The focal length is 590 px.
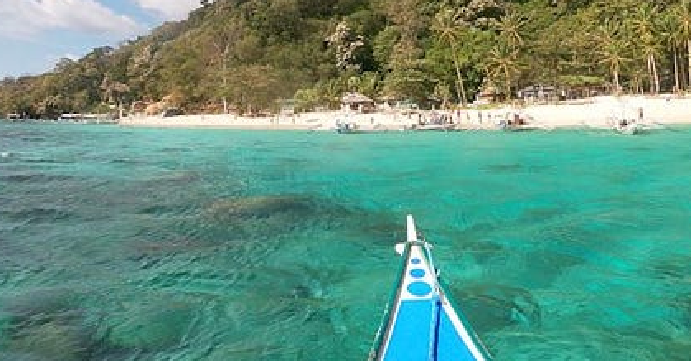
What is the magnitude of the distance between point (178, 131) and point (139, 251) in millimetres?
66358

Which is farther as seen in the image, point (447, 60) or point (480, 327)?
point (447, 60)

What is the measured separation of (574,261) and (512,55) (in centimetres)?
5776

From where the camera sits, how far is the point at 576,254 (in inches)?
512

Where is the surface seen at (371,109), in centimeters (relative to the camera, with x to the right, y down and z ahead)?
(340, -935, 7628)

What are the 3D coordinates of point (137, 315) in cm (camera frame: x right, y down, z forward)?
(-348, 225, 987)

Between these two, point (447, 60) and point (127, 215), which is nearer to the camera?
point (127, 215)

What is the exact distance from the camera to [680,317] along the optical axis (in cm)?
923

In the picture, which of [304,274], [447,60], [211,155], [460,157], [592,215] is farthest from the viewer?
[447,60]

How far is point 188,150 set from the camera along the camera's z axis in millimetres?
44069

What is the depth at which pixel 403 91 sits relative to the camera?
72.1m

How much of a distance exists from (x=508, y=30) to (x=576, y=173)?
51.0 meters

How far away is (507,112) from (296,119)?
3085 cm

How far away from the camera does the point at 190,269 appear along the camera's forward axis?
12590 millimetres

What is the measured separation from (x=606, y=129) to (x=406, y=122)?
63.6 ft

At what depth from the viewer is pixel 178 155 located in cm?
3995

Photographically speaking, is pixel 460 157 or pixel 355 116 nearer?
pixel 460 157

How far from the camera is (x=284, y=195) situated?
21.5 metres

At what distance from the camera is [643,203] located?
17.9 metres

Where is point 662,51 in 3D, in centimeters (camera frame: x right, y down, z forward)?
(3320, -1357, 6145)

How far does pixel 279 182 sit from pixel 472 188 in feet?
27.1

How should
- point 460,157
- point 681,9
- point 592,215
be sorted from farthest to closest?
point 681,9 > point 460,157 > point 592,215

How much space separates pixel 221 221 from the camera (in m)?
17.3
